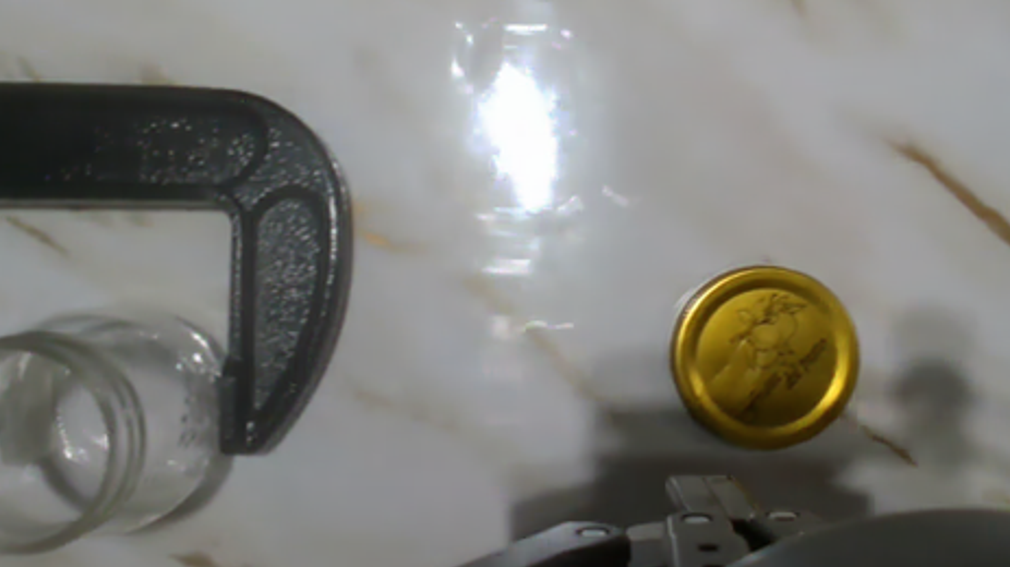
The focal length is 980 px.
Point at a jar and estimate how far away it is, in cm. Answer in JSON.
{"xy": [68, 417], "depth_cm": 39.5}
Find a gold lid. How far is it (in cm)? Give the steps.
Location: (766, 347)
Opposite edges: (672, 357), (858, 357)
Size in pixels = 858 − 672 = 186 px
Actual size ≈ 7.0 cm
Distance = focal length × actual size ÷ size in pixels = 980 × 7.0 ÷ 186 = 36.9 cm
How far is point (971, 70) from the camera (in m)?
0.389
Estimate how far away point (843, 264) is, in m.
0.390
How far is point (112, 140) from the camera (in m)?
0.381
